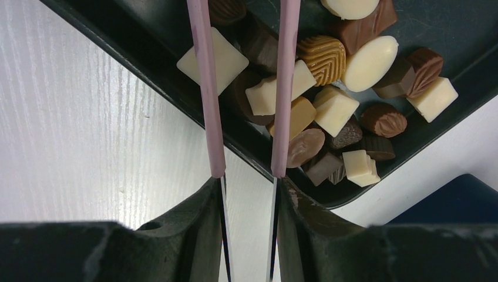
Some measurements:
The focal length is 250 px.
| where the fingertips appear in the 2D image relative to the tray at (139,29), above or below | below |
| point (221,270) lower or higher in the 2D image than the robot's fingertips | lower |
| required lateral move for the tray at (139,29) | left |
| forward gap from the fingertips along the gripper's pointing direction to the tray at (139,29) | 42 millimetres |
